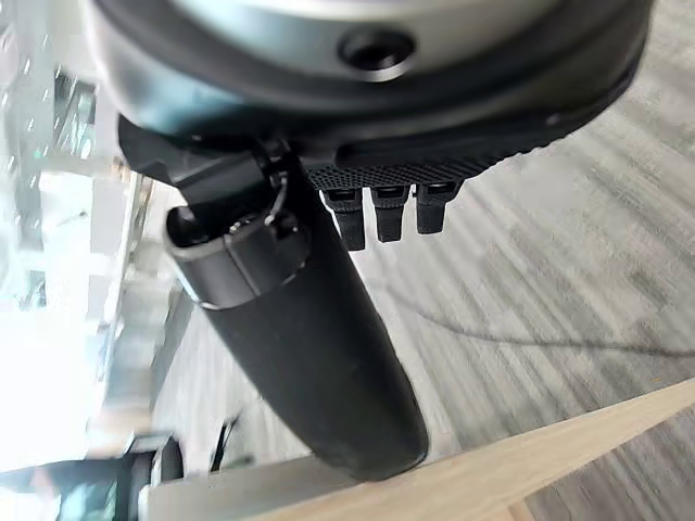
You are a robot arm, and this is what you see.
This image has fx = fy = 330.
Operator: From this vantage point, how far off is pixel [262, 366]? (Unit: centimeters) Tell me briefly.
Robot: I'd estimate 6.3 centimeters.
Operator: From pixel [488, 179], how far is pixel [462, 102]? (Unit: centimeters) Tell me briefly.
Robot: I get 93.8 centimeters.
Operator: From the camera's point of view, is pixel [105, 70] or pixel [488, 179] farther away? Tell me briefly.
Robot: Pixel [488, 179] is the more distant one.
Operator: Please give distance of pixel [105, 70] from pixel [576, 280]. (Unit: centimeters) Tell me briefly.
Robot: It's about 81.0 centimeters.
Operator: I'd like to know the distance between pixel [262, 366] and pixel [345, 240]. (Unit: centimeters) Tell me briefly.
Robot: Around 10.4 centimeters.
